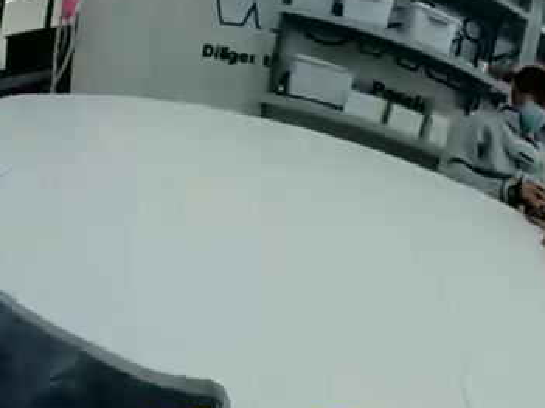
The depth gap between the surface at (98, 264) and the farther surface at (423, 176) is 0.496 meters.
Along the camera's viewing axis, the surface at (53, 306) is 0.156 meters out.
In camera coordinates, the surface at (433, 101) has a depth of 2.226 meters.
Comparing the surface at (30, 290) and the surface at (298, 141), the smaller distance from the camera belongs to the surface at (30, 290).
In this image, the depth of the surface at (317, 39) is roughly 2.197 meters.
In the real scene, the surface at (423, 176) and the surface at (433, 101) are separated by 1.918 meters, point to point.
